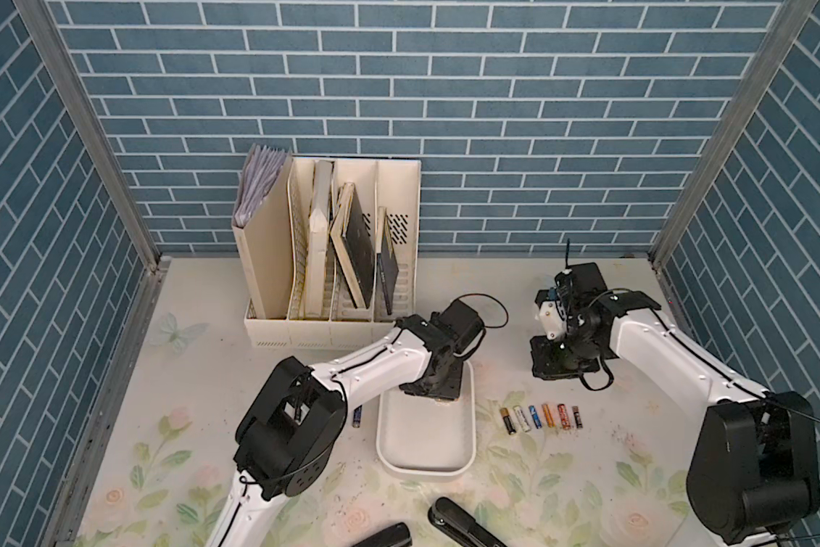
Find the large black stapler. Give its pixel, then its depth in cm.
(444, 514), 81.3 cm
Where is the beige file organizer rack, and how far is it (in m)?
(327, 260), 0.989 m
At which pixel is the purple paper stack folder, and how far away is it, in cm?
(266, 163), 96.9 cm
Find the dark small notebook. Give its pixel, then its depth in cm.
(388, 269), 119.1 cm
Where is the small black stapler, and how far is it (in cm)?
(396, 538), 81.2 cm
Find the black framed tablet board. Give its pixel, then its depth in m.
(352, 246), 1.008 m
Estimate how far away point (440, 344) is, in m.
0.718
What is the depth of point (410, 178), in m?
1.042
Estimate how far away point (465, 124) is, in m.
1.012
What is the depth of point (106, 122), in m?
1.009
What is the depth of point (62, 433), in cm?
93.7
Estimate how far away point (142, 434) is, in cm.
95.6
